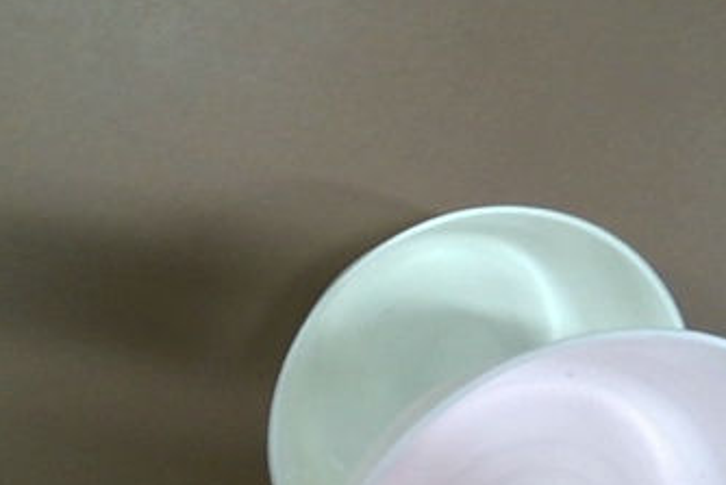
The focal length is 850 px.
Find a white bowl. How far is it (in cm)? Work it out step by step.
Pixel: (474, 288)
Endpoints: (269, 455), (610, 233)
Size in pixels = sqrt((610 - 269)**2 + (455 - 233)**2) = 407 px
Real size ~ 12.3 cm
Distance from the camera = focal length * real size / size in pixels = 850 * 12.3 / 407 = 25.7 cm
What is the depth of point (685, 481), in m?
0.193
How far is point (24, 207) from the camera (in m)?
0.228
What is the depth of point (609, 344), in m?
0.155
